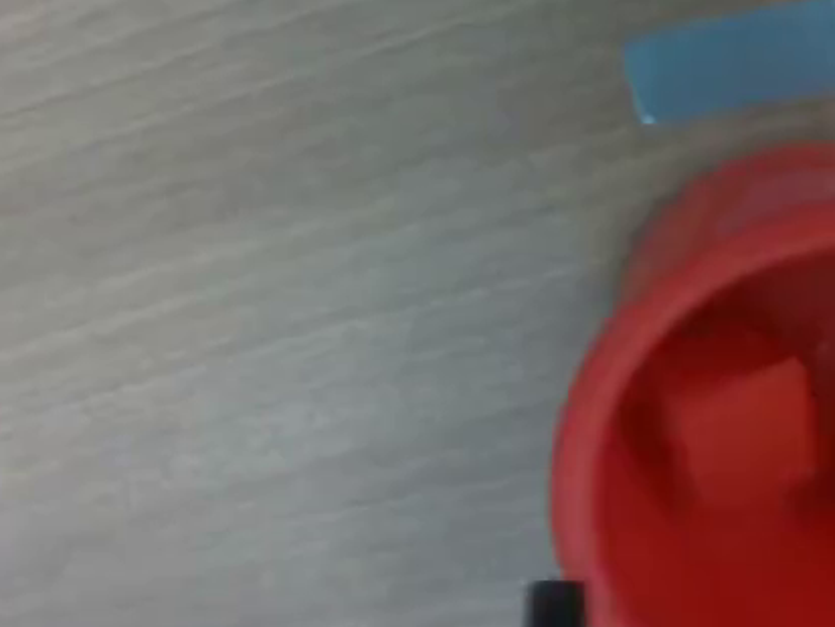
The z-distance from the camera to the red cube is 0.225 metres.
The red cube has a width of 0.026 metres.
